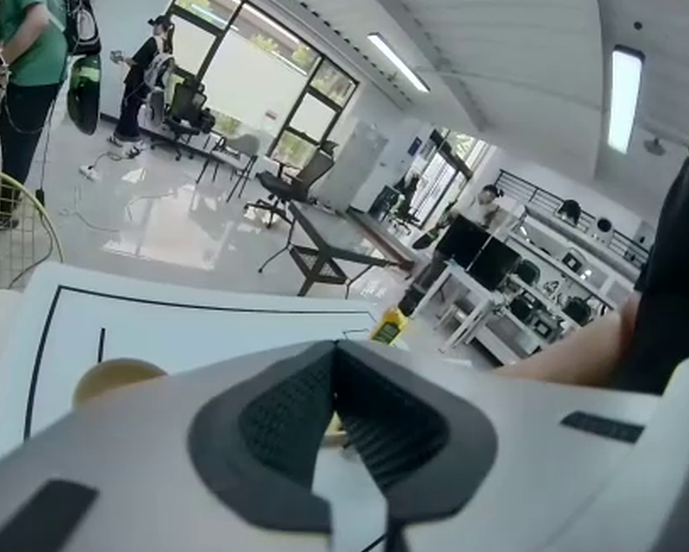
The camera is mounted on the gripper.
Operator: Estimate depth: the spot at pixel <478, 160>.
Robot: The camera sees the spot at pixel <478, 160> at a depth of 401 cm.
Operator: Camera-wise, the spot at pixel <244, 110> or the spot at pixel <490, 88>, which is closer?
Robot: Comparing how far the spot at pixel <244, 110> and the spot at pixel <490, 88> are from the camera, the nearer is the spot at pixel <490, 88>.
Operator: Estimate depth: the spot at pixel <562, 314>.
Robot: From the viewpoint of this photo, the spot at pixel <562, 314> is 256 cm away.
